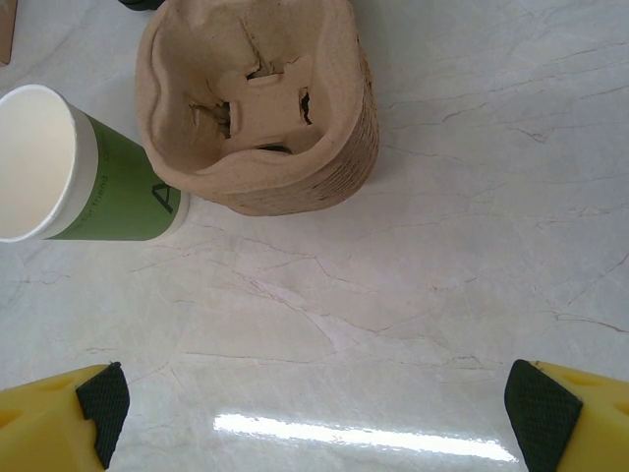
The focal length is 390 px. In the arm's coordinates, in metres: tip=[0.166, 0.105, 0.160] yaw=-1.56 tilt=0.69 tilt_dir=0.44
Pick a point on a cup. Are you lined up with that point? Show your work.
Cup: at (77, 181)
Going straight down, the gripper lands at: (395, 331)
Offset right in the picture ≈ -0.144 m
Offset up in the picture ≈ 0.080 m
Picture right, in the arm's axes = (cos(yaw), sin(yaw)) = (cos(-1.56), sin(-1.56)) = (0.011, -1.000)
Picture up, in the arm's axes = (-sin(yaw), cos(yaw)) = (1.000, 0.011)
Move = offset right × picture right + offset up × picture up = -0.144 × (0.011, -1.000) + 0.080 × (1.000, 0.011) = (0.078, 0.145) m
New position = tip + move = (0.166, 0.105) + (0.078, 0.145) = (0.244, 0.250) m
Length of the move = √(0.078² + 0.145²) = 0.165 m
Lined up (within 0.02 m)? 0.165 ≥ 0.02, so no
